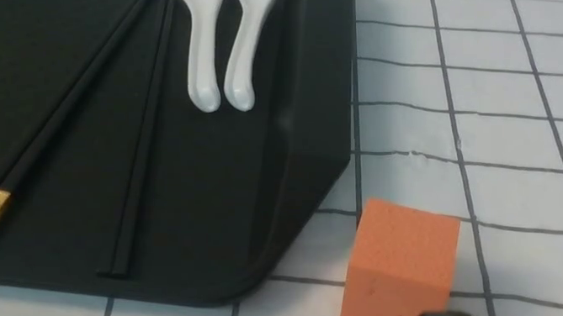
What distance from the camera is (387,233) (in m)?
0.27

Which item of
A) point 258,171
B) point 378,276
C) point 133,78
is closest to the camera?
point 378,276

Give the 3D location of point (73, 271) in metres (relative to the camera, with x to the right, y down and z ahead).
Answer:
(-0.082, 0.045, 0.297)

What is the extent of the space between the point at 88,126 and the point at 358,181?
0.13 m

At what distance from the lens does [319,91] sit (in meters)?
0.35

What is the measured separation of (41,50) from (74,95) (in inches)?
1.85

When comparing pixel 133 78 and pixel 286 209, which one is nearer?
pixel 286 209

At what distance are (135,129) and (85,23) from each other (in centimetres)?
10.1

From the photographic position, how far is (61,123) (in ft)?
1.20

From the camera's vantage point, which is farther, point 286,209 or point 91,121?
point 91,121

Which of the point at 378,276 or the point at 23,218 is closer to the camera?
the point at 378,276

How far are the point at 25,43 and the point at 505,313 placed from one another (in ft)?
0.93

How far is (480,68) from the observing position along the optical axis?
0.42m

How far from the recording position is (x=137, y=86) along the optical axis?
39.0 cm

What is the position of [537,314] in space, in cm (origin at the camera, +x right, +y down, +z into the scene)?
(9.7, 6.0, 29.8)

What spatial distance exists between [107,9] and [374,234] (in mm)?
246

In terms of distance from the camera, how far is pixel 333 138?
0.33 meters

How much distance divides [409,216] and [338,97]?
3.42 inches

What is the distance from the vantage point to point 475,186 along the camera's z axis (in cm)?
35.0

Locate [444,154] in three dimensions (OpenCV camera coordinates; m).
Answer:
(0.076, -0.002, 0.365)

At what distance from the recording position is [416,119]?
0.38 m

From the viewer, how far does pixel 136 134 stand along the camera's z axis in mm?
362

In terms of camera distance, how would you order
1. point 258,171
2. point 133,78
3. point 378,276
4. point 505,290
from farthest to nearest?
point 133,78 > point 258,171 > point 505,290 > point 378,276
